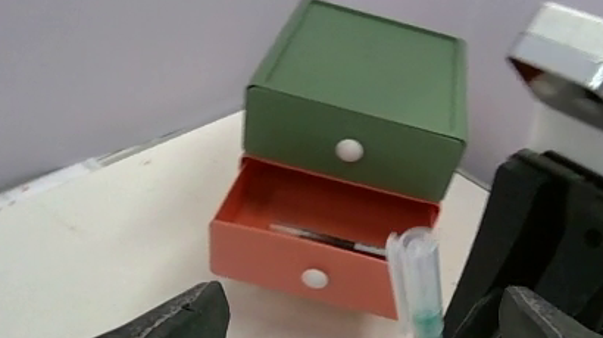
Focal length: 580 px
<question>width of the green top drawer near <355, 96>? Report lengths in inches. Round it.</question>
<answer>Approximately 7 inches.</answer>
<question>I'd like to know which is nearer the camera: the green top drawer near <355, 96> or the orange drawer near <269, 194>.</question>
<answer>The green top drawer.</answer>
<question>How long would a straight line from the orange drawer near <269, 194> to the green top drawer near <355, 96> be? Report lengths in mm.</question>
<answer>Approximately 153 millimeters.</answer>
